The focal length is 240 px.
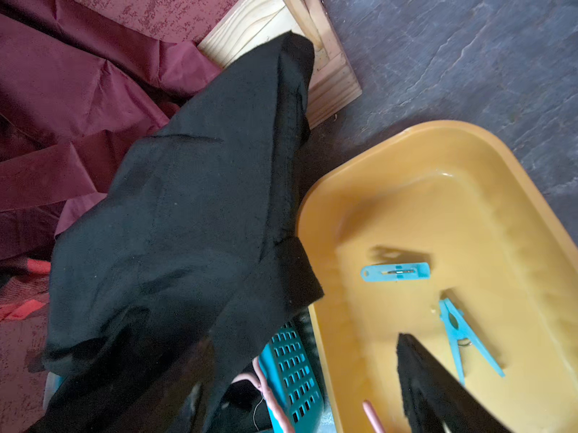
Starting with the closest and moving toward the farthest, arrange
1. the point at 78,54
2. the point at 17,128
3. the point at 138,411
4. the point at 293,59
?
the point at 138,411
the point at 293,59
the point at 17,128
the point at 78,54

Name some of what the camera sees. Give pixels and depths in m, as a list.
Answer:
- yellow tray (522,232): 0.156 m

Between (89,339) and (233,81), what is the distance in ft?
0.90

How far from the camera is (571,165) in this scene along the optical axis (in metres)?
0.17

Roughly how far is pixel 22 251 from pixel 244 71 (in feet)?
1.00

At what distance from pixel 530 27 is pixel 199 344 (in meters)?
0.33

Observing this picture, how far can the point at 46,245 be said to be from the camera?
0.972 ft

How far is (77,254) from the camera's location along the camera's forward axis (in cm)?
24.4

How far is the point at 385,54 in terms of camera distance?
27.4cm

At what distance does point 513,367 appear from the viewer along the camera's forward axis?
0.17 metres

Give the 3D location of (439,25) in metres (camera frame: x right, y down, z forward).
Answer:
(0.160, -0.189, 0.245)

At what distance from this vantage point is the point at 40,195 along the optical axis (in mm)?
245

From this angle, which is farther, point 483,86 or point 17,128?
point 17,128

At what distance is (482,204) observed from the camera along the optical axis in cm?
19.2

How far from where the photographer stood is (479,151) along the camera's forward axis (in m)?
0.16

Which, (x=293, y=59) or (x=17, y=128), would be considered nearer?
(x=293, y=59)

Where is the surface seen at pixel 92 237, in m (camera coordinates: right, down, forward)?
(-0.179, 0.018, 0.233)

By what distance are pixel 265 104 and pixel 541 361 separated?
0.25 m
